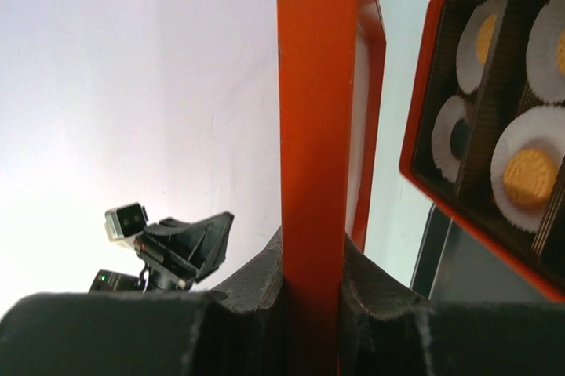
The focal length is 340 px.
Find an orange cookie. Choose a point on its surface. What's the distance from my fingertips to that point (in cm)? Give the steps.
Where the fingertips would meet: pixel (311, 226), depth ≈ 14.9 cm
Orange cookie: pixel (530, 172), depth ≈ 26.9 cm
Forward = object depth − fingertip depth = 26.9 − 14.9 = 12.0 cm
Right of the fingertips ≈ 17.4 cm
Down from the fingertips ≈ -2.9 cm
Distance = √(forward² + right² + down²) = √(12.0² + 17.4² + (-2.9)²) = 21.3 cm
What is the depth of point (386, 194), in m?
0.610
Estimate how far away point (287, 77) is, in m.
0.073
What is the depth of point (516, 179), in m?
0.283
